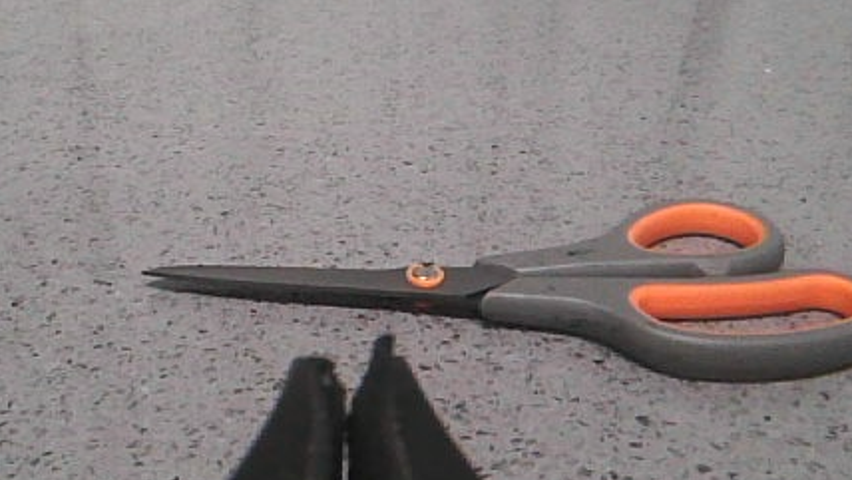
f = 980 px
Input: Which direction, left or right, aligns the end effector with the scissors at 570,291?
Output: The scissors at 570,291 is positioned to the gripper's right.
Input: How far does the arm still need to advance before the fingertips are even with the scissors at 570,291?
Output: The along-axis distance from the fingertips to the scissors at 570,291 works out to 5.3 inches.
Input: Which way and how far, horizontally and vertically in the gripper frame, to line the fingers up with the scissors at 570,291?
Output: In the end effector's frame, pointing the fingers straight at the scissors at 570,291 calls for a shift of 2.4 inches to the right and 2.2 inches down.
